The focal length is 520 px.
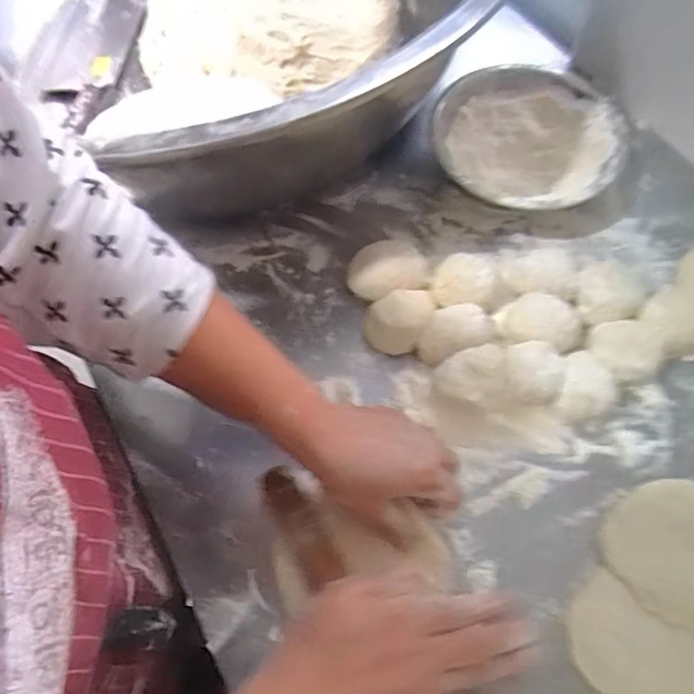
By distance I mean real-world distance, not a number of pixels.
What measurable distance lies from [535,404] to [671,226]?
9.53 inches

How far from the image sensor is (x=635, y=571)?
0.37m

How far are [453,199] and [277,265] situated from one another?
0.599ft

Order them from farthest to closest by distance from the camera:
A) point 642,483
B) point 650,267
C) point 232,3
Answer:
point 232,3 > point 650,267 > point 642,483

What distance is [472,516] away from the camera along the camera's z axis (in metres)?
0.40

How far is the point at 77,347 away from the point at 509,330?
32.3 centimetres

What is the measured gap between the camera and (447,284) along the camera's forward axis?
0.45 meters

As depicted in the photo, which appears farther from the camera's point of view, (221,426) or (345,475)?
(221,426)

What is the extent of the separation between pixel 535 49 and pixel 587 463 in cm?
52.8

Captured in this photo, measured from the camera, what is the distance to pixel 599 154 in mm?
486

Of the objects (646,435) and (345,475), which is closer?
(345,475)

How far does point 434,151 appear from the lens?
51.2 cm

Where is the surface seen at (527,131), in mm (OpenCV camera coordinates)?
(180, -215, 526)

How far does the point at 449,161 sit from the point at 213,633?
0.44 meters

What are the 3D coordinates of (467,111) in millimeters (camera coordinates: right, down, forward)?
(119, -233, 523)

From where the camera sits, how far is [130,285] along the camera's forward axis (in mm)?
275

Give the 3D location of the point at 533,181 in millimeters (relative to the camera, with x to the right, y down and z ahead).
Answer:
(183, -162, 515)

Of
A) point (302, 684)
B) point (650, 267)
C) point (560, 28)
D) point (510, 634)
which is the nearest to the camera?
point (302, 684)

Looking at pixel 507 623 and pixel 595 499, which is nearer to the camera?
pixel 507 623

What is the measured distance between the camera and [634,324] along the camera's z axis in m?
0.44

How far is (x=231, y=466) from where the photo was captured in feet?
1.38

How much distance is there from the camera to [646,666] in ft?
1.13

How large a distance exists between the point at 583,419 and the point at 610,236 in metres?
0.19
